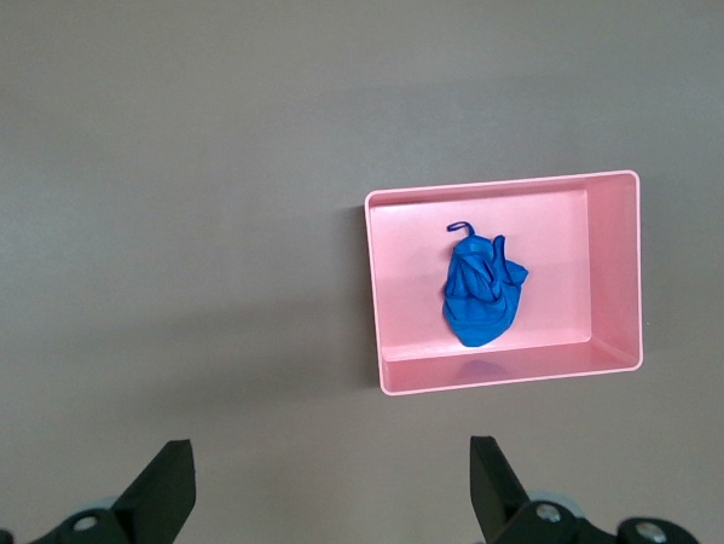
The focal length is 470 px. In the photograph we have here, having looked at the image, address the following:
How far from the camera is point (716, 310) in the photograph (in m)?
0.658

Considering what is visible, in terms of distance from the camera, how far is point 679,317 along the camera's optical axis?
0.657 m

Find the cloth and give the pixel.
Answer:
(481, 293)

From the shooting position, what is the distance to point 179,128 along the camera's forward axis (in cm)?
60.6

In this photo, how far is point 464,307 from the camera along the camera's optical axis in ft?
2.045

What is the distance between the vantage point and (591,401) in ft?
2.191

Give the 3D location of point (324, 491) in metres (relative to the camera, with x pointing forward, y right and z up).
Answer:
(0.670, -0.054, -0.317)

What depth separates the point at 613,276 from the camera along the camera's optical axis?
59.7 centimetres

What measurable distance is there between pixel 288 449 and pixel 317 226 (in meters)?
0.317

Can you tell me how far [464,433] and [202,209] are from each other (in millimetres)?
479

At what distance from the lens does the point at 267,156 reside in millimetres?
614

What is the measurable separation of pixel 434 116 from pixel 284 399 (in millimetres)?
435

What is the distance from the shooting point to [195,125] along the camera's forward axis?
0.606 metres

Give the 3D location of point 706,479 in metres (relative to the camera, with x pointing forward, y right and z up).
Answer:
(0.688, 0.514, -0.310)

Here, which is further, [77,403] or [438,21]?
[77,403]

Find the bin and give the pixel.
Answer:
(505, 374)
